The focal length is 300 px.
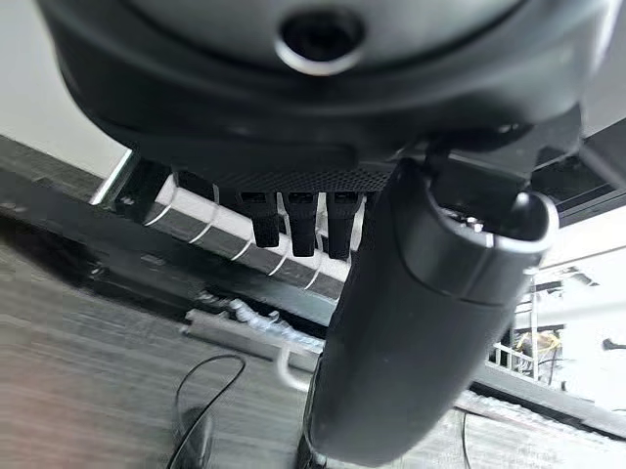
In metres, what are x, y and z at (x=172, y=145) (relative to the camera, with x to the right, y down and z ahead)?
(-0.031, -0.021, 0.060)

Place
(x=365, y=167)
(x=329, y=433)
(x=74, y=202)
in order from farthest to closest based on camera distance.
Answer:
1. (x=74, y=202)
2. (x=329, y=433)
3. (x=365, y=167)

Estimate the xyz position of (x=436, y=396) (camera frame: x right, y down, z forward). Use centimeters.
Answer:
(2.8, 3.9, 7.8)

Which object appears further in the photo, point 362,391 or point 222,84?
point 362,391

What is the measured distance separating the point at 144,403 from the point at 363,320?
687 mm

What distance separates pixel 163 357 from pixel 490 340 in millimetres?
684

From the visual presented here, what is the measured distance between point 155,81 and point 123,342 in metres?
0.686

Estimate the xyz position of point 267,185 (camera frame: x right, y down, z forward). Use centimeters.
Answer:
(-1.8, -1.8, 8.8)

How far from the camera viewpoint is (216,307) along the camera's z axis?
0.170m

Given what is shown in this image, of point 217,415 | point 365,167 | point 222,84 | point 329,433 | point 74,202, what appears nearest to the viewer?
point 222,84

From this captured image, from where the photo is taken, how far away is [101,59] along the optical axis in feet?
0.153

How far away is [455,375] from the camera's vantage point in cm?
7.3

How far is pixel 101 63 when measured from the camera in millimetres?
47

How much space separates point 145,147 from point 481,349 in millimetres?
86

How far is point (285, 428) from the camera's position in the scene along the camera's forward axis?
69.3 centimetres

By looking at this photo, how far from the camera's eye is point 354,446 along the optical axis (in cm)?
9.5

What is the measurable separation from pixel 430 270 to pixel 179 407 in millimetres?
718

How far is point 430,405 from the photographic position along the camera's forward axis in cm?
8.0

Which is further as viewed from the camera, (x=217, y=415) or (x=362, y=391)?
(x=217, y=415)

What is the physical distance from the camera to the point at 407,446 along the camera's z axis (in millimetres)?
93

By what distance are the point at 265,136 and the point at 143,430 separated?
728mm

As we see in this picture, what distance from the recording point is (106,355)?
56.9 cm

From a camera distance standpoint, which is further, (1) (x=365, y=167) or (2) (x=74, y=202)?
(2) (x=74, y=202)
